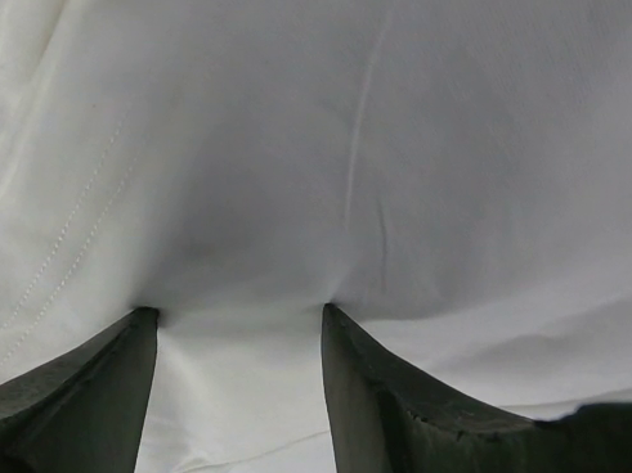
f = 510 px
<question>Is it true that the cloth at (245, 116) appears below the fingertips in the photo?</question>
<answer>No.</answer>
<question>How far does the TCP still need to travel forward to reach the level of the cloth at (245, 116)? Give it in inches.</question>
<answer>~0.5in.</answer>
